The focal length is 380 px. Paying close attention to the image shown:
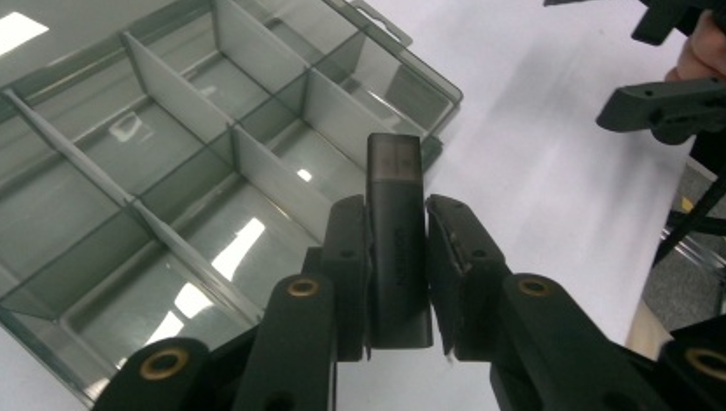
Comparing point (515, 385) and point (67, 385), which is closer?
point (515, 385)

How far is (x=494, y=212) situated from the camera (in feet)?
0.735

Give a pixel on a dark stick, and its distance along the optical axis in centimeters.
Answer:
(396,249), 9.3 centimeters

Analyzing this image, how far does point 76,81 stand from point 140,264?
0.081m

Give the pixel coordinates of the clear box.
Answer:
(165, 170)

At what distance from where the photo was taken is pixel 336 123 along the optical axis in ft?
0.637

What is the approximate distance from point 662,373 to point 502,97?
23.6 centimetres

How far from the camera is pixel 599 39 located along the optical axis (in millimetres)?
329

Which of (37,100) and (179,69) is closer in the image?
(37,100)

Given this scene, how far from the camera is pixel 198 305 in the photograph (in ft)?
0.528

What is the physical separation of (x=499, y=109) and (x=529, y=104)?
0.091 feet

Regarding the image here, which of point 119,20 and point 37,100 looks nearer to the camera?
point 37,100

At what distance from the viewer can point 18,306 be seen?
0.382ft

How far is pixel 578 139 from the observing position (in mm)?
270

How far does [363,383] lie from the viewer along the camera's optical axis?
6.57 inches

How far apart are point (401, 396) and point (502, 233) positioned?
0.349 ft

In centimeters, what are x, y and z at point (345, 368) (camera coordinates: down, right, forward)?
(7.2, -0.8, 16.7)

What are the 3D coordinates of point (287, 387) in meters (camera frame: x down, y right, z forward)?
(0.023, -0.010, 0.049)

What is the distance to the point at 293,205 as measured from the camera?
0.575ft
